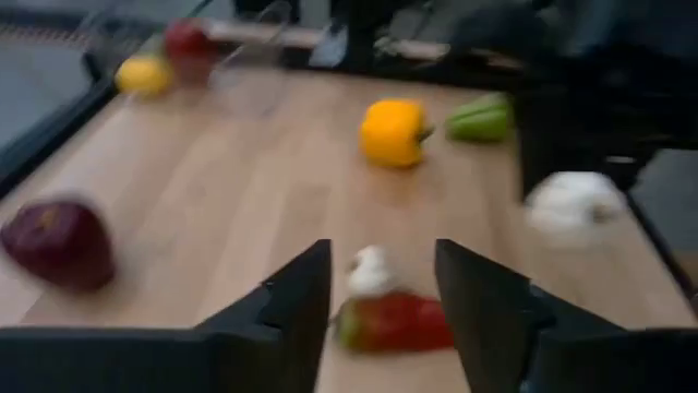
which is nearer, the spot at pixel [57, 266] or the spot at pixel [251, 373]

spot at pixel [251, 373]

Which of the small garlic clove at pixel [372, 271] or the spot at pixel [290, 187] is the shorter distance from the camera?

small garlic clove at pixel [372, 271]

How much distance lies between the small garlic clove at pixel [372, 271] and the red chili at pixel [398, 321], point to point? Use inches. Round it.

2

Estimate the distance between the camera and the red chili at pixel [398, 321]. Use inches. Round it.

11

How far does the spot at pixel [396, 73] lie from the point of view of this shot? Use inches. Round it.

24

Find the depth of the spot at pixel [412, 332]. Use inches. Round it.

11

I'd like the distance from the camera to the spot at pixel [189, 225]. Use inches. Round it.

15

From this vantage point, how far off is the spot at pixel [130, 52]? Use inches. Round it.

19

